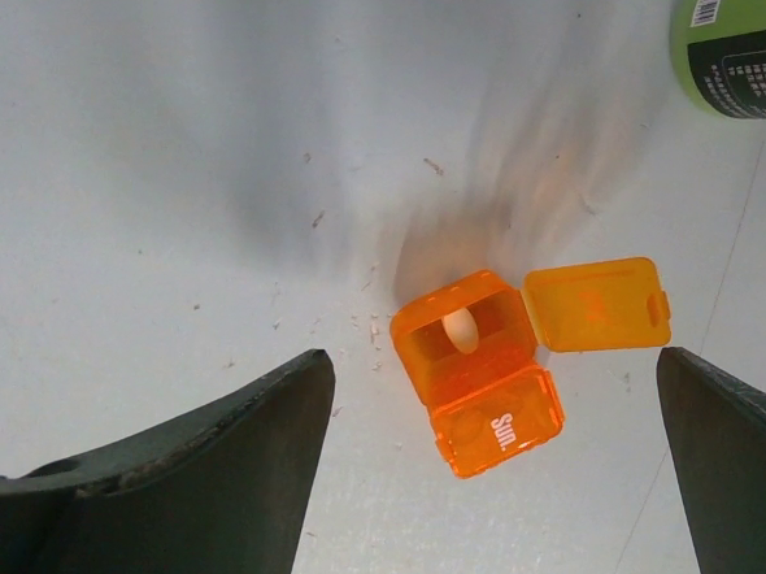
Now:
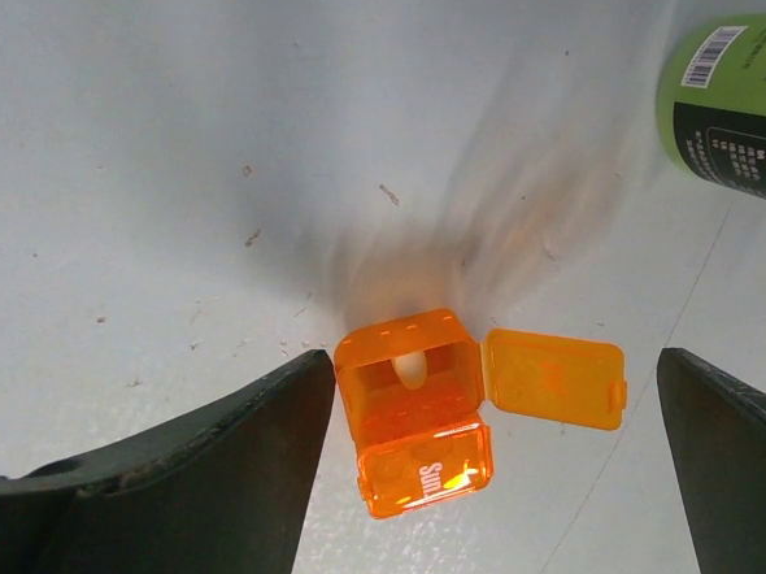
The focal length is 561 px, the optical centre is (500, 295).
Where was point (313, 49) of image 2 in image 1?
[352, 42]
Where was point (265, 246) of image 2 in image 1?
[329, 226]
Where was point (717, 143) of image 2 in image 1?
[733, 70]
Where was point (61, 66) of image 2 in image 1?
[149, 84]
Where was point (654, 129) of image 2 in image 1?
[673, 77]
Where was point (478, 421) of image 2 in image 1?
[536, 366]
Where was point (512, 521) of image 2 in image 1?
[590, 487]
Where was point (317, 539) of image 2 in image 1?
[405, 512]
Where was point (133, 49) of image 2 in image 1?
[203, 62]
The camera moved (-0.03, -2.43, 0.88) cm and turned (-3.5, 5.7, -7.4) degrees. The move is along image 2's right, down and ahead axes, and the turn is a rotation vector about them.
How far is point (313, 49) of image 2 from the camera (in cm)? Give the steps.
Same point in image 1: (352, 42)
Lens distortion: small
Without the rotation = (352, 42) rotated by (3.5, -5.7, 7.4) degrees = (324, -31)
Shift in y = -31 - 49 = -80 px
Pixels from centre = -31 - 295 = -326 px
Depth = (focal length · move down - pixels from centre · move ahead) / shift = (561 · (-2.43) - (-326) · 0.88) / (-80) = (-1363.23 - (-286.88)) / (-80) = -1076.35 / (-80) = 13.5 cm
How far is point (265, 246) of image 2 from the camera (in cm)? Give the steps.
Same point in image 1: (329, 226)
Lens distortion: small
Without the rotation = (329, 226) rotated by (3.5, -5.7, 7.4) degrees = (277, 162)
Shift in y = 162 - 246 = -84 px
Pixels from centre = 162 - 295 = -133 px
Depth = (focal length · move down - pixels from centre · move ahead) / shift = (561 · (-2.43) - (-133) · 0.88) / (-84) = (-1363.23 - (-117.04)) / (-84) = -1246.19 / (-84) = 14.8 cm
